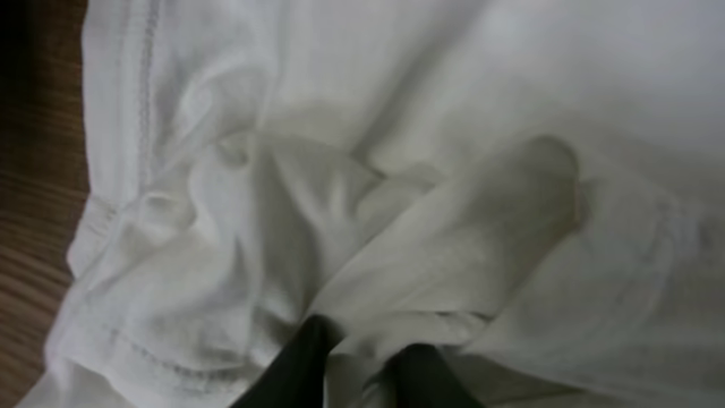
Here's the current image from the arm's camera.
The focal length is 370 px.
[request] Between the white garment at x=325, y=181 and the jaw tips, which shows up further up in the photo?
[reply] The white garment at x=325, y=181 is further up in the photo.
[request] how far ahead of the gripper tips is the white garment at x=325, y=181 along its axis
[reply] Close to 0.008 meters.
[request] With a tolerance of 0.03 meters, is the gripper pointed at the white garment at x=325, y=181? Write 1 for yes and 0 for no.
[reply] 0
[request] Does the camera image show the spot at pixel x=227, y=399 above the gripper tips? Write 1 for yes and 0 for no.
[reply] 0.
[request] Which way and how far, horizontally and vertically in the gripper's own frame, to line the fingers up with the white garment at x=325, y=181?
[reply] Go 0.008 meters left and 0.040 meters up.
